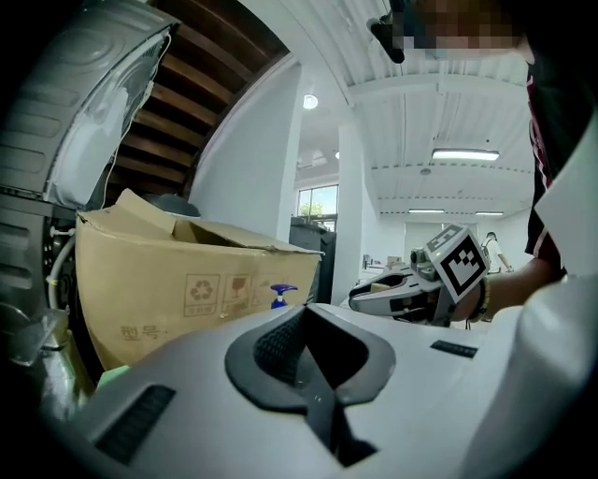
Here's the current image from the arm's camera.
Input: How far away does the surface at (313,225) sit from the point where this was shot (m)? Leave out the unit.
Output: 1.086
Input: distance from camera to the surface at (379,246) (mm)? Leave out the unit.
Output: 5903
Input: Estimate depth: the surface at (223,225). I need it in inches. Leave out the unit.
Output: 23.8
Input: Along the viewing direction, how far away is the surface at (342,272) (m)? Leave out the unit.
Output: 1.335
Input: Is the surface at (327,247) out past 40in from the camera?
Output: Yes
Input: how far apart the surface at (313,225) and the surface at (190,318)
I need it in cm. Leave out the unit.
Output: 98.5
